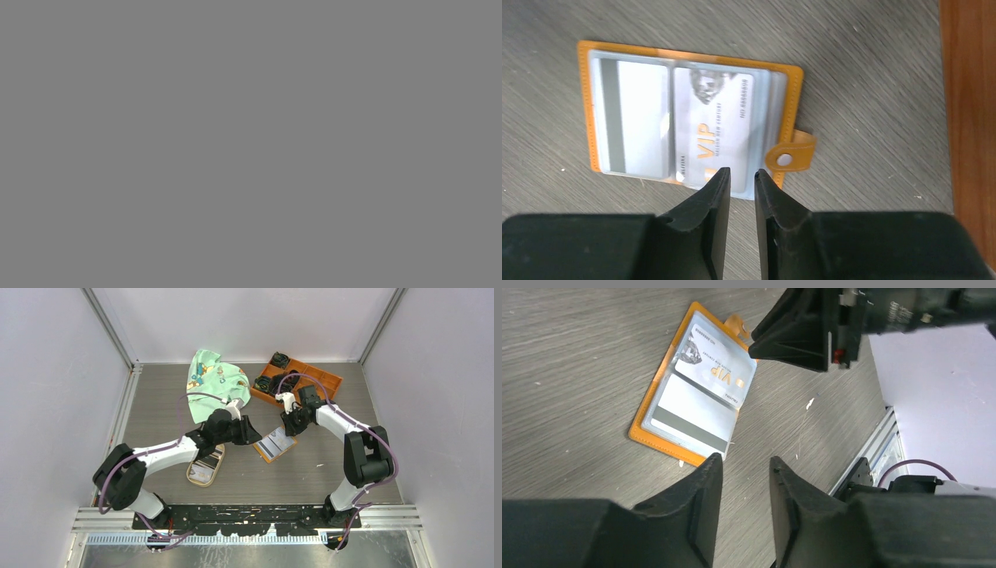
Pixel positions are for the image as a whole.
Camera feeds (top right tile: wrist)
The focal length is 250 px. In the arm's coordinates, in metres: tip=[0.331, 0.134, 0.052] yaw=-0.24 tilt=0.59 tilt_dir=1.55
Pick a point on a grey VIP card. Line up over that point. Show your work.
Grey VIP card: at (714, 125)
Where the gripper would land: (747, 157)
Gap right in the image ~ -0.023 m
Gap up in the image ~ 0.021 m
Image right, in the arm's axes = (cos(yaw), sin(yaw)) = (cos(-0.24), sin(-0.24)) = (0.971, -0.238)
Image up, in the arm's axes = (-sin(yaw), cos(yaw)) = (0.238, 0.971)
Move = gap right * image right + gap up * image up = -0.023 * (0.971, -0.238) + 0.021 * (0.238, 0.971) = (-0.017, 0.026) m
Target = tip + move = (0.331, 0.134) + (-0.017, 0.026) = (0.314, 0.160) m
Length of the move = sqrt((-0.017)**2 + 0.026**2) = 0.031 m
Lined up already (within 0.02 m)? 0.031 >= 0.02, so no
